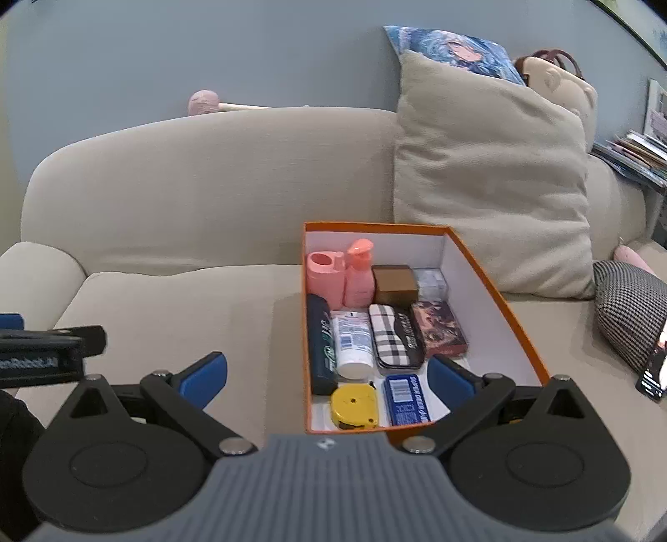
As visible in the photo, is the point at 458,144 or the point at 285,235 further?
the point at 285,235

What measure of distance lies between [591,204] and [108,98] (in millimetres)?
1297

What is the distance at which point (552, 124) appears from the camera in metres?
0.42

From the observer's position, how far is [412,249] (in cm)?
47.8

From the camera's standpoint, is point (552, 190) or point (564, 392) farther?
point (552, 190)

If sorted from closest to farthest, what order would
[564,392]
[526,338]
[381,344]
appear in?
1. [564,392]
2. [526,338]
3. [381,344]

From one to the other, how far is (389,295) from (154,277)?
1.516ft

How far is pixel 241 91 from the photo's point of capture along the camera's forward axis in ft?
2.01

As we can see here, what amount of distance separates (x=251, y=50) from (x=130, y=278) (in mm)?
582

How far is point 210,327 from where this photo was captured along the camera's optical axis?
17.86 inches

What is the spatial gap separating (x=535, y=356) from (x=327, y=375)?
228 mm

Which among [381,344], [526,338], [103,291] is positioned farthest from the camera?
[103,291]

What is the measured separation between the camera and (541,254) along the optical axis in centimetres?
48.7

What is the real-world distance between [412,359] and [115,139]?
731 mm

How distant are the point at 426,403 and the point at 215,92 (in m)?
0.77

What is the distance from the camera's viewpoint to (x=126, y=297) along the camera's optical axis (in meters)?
0.51

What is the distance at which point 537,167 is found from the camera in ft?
1.46

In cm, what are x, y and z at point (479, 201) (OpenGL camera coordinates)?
(24.7, 14.1, -48.8)

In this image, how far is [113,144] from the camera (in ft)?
1.65

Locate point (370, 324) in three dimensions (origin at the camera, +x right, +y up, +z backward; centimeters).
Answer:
(4.6, -5.8, -42.9)

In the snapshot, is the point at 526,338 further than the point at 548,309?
No

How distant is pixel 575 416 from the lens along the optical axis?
0.06 m

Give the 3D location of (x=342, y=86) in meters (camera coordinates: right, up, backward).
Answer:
(0.012, 0.464, -0.627)
